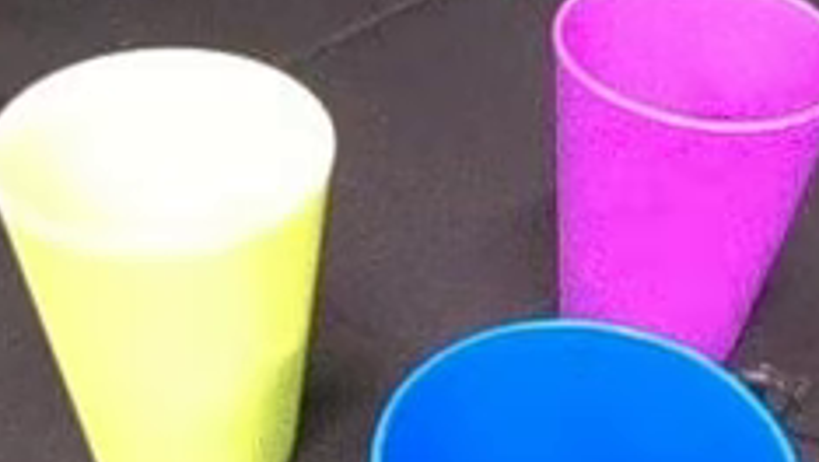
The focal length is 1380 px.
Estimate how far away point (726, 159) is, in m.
0.28
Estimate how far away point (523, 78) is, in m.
0.43
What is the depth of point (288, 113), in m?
0.27
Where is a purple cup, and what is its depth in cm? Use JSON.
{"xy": [705, 82], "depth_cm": 33.0}
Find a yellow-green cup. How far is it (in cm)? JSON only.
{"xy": [152, 176], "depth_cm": 28.2}
